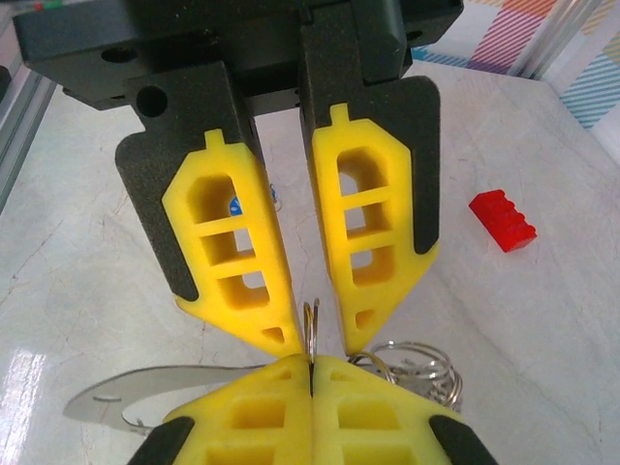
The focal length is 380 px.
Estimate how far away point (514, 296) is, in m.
0.347
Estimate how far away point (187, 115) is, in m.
0.079
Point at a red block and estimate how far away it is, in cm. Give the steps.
Location: (505, 223)
Opposite edges: (481, 193), (524, 246)
Size in the image = √((524 - 481)² + (246 - 193)²) = 68 px
True size ≈ 6.8 cm
Distance = focal length · true size / size in the image = 380 · 6.8 / 68 = 38.0 cm
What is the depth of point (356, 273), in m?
0.098
